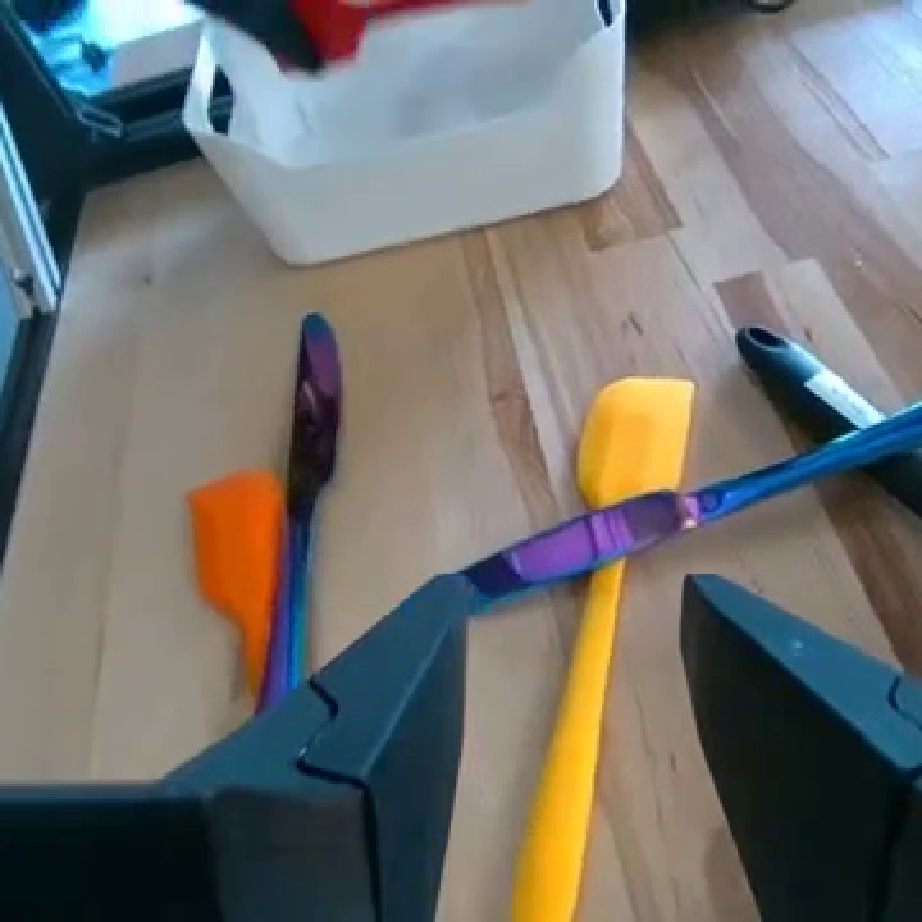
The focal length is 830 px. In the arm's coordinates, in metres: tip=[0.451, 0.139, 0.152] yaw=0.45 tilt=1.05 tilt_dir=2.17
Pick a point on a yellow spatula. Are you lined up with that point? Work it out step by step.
Yellow spatula: at (608, 590)
Spot straight below the gripper: (688, 867)
Error right in the image ≈ -0.015 m
Error up in the image ≈ 0.083 m
Image right, in the arm's axes = (cos(yaw), sin(yaw)) = (cos(0.45), sin(0.45)) = (0.900, 0.435)
Image up, in the arm's axes = (-sin(yaw), cos(yaw)) = (-0.435, 0.900)
Move = error right × image right + error up × image up = -0.015 × (0.900, 0.435) + 0.083 × (-0.435, 0.900) = (-0.050, 0.068) m
Goal = tip + move = (0.451, 0.139) + (-0.050, 0.068) = (0.401, 0.207) m
Length of the move = √((-0.050)² + 0.068²) = 0.084 m
Lined up (within 0.02 m)? 0.084 ≥ 0.02, so no
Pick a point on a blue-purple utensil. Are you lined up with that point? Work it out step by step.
Blue-purple utensil: at (774, 475)
Spot straight below the gripper: (688, 867)
Error right in the image ≈ 0.045 m
Error up in the image ≈ 0.114 m
Image right, in the arm's axes = (cos(yaw), sin(yaw)) = (cos(0.45), sin(0.45)) = (0.900, 0.435)
Image up, in the arm's axes = (-sin(yaw), cos(yaw)) = (-0.435, 0.900)
Move = error right × image right + error up × image up = 0.045 × (0.900, 0.435) + 0.114 × (-0.435, 0.900) = (-0.009, 0.122) m
Goal = tip + move = (0.451, 0.139) + (-0.009, 0.122) = (0.442, 0.261) m
Length of the move = √((-0.009)² + 0.122²) = 0.122 m
Lined up (within 0.02 m)? 0.122 ≥ 0.02, so no
